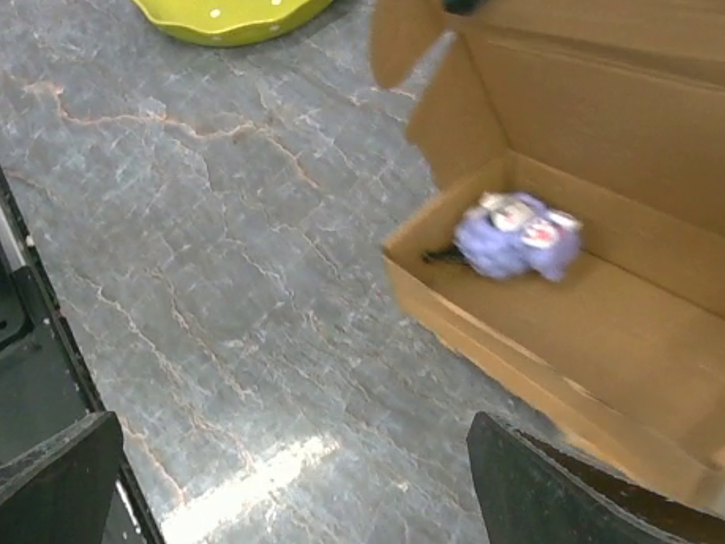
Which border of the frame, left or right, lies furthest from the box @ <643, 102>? Left
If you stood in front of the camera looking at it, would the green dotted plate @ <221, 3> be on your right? Yes
